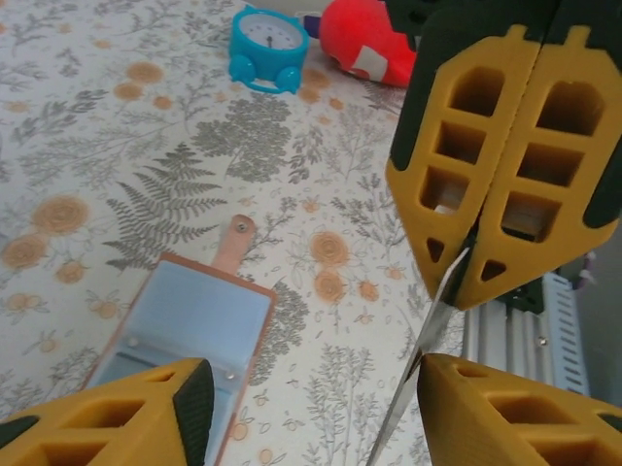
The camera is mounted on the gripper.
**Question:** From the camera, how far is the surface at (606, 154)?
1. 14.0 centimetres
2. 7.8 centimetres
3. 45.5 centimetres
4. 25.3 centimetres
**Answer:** 2

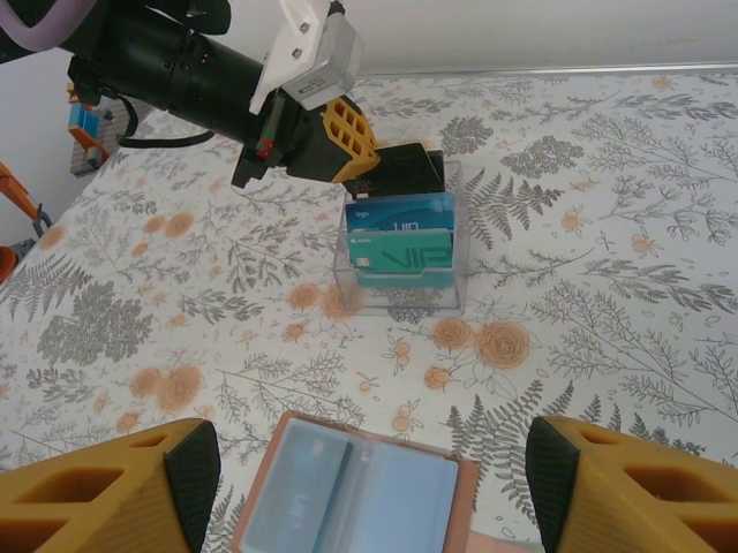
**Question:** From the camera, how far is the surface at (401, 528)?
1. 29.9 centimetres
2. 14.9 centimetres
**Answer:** 1

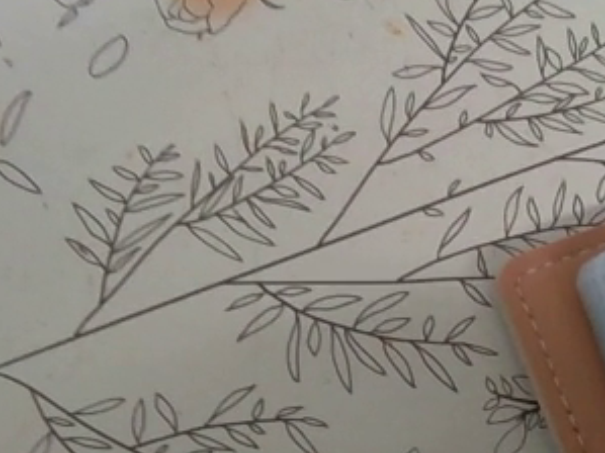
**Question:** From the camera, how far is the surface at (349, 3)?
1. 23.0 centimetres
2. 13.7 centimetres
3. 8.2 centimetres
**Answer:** 2

